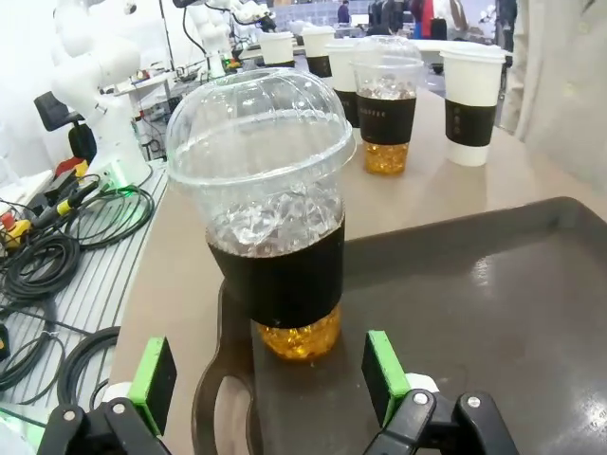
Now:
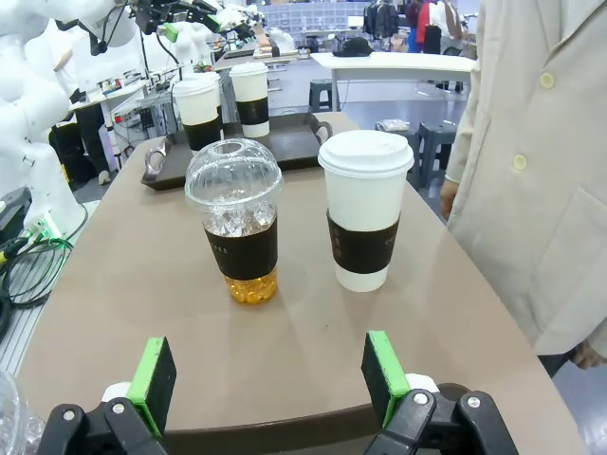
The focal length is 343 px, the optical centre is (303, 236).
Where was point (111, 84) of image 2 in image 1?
[138, 76]
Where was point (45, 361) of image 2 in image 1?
[180, 239]
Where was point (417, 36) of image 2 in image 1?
[423, 30]
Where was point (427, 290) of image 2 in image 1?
[517, 165]
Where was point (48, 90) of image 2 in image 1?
[120, 44]
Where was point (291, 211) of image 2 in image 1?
hidden
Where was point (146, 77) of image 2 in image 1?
[171, 69]
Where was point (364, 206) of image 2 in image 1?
[479, 84]
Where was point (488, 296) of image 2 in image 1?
[560, 170]
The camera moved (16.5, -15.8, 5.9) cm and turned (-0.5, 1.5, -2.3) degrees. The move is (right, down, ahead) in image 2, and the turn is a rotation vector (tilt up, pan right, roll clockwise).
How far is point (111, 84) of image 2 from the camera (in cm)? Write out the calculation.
Same point in image 1: (138, 76)
Lens distortion: too large to triangulate
Estimated depth ≈ 198.1 cm
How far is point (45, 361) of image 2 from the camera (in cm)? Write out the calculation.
Same point in image 1: (180, 239)
Lens distortion: too large to triangulate
Estimated depth ≈ 31.2 cm
